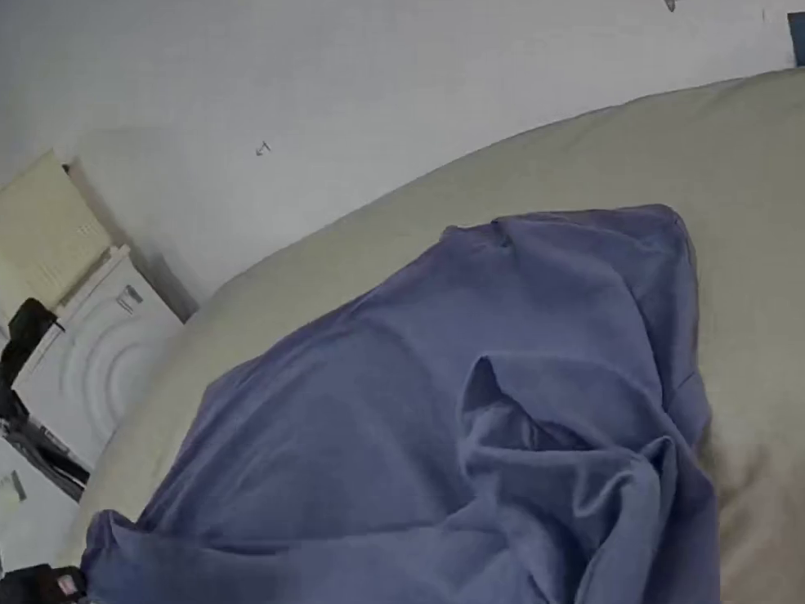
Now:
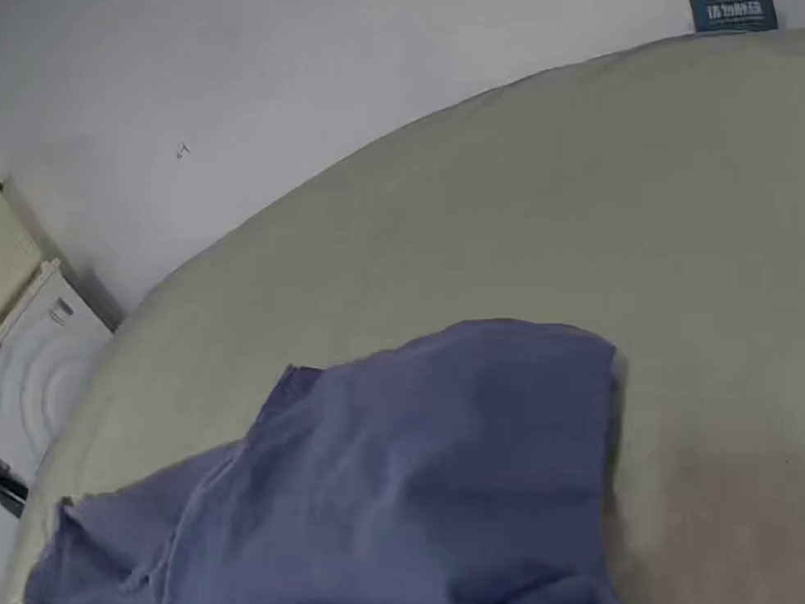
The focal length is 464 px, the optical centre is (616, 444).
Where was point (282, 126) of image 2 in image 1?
[370, 132]
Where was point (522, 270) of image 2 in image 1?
[698, 359]
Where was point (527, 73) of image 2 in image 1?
[626, 95]
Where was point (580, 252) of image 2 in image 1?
[758, 347]
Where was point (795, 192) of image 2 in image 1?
out of view
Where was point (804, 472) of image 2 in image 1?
out of view
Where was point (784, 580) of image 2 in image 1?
out of view
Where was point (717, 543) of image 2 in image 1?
out of view
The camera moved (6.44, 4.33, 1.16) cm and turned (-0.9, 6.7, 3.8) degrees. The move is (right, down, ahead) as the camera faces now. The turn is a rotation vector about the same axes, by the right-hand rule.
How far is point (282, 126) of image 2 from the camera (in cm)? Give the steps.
Match in image 1: (370, 132)
Lens distortion: too large to triangulate
Depth by eye ≈ 68.2 cm
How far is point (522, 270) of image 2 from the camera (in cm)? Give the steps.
Match in image 1: (698, 359)
Lens distortion: too large to triangulate
Depth by eye ≈ 24.1 cm
